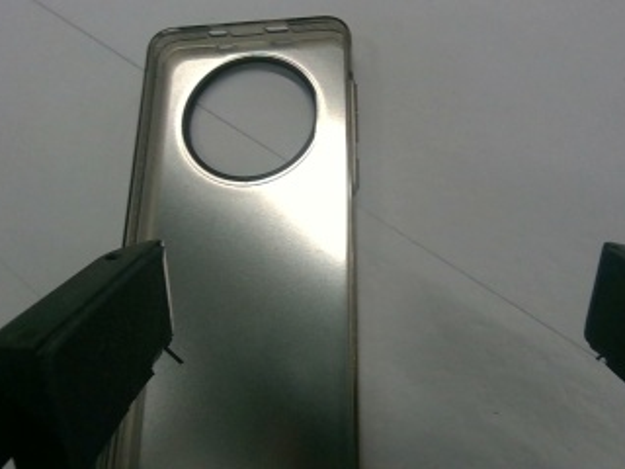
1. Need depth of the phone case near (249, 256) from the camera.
The camera is separated from the phone case near (249, 256) by 15.1 cm.
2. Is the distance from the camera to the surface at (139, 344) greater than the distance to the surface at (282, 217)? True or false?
False.
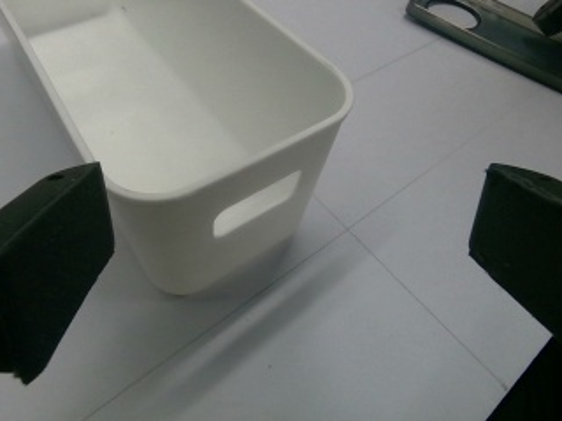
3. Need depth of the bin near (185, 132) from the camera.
The camera is separated from the bin near (185, 132) by 24.7 cm.
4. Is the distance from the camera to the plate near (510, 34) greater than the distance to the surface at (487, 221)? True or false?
True.
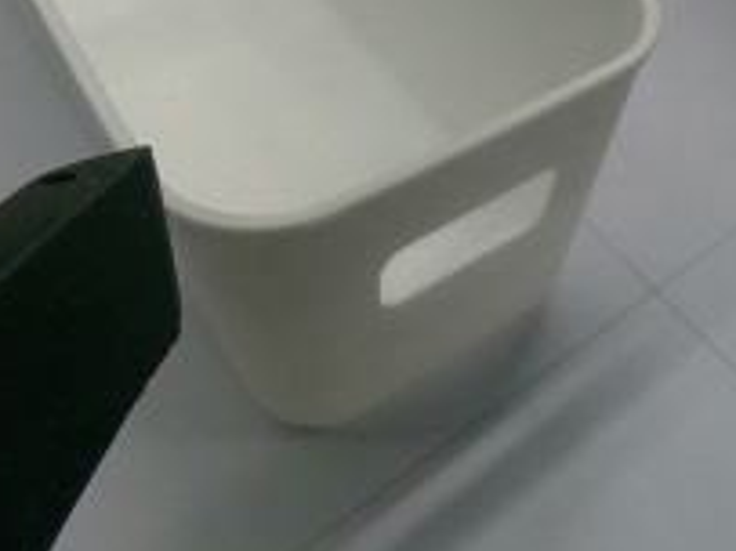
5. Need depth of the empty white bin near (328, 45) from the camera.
The camera is separated from the empty white bin near (328, 45) by 26.8 cm.
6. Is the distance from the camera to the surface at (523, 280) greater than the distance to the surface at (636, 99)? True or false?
False.
